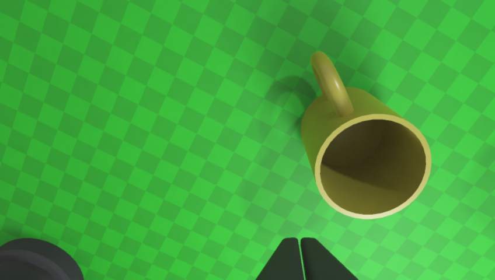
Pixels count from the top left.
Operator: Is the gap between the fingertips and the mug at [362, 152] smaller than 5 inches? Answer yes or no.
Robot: No.
